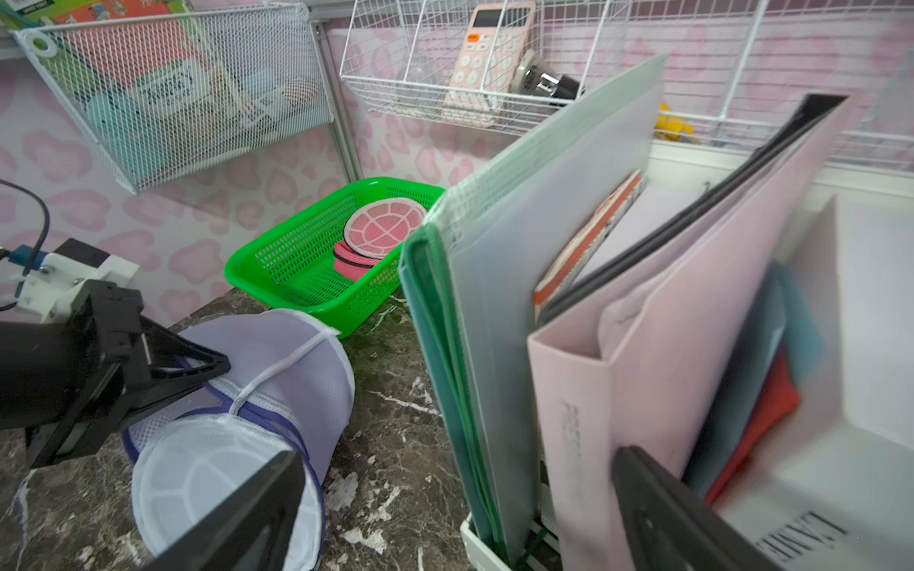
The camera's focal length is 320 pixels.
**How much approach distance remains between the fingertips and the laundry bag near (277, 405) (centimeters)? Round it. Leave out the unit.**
13

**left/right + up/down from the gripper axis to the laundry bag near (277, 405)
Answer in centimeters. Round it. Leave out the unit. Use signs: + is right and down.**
-15, 11

